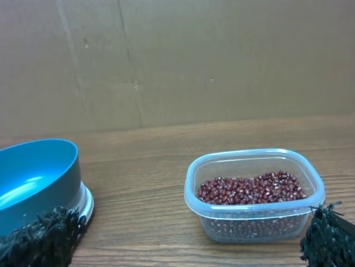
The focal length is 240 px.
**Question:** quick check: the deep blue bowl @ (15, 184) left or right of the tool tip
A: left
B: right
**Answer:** A: left

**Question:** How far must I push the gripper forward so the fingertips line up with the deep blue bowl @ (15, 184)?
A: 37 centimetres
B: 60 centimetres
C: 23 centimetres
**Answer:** C: 23 centimetres

